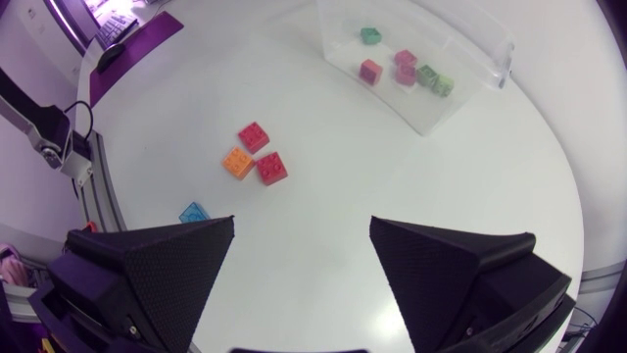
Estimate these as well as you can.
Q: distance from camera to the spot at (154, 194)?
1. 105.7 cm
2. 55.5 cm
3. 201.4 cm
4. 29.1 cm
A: 4
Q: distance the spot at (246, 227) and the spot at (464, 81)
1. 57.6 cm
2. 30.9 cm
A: 2
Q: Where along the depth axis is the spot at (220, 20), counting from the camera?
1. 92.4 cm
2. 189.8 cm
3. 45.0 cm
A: 3
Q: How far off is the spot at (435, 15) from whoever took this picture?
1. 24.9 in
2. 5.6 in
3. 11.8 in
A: 3
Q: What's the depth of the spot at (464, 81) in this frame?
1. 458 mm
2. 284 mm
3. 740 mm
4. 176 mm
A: 4
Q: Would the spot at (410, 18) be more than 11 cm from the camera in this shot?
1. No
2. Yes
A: 2
